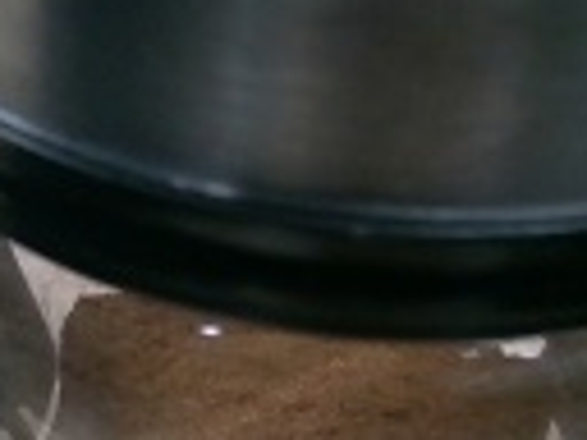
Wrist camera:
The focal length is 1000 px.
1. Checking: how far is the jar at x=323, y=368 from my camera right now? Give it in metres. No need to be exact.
0.06 metres
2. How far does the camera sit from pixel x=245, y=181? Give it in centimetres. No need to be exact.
5 centimetres
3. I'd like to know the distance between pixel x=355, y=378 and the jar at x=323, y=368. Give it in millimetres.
2 millimetres
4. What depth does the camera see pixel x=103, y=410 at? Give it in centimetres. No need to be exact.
6 centimetres
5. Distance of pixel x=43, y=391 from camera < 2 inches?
No
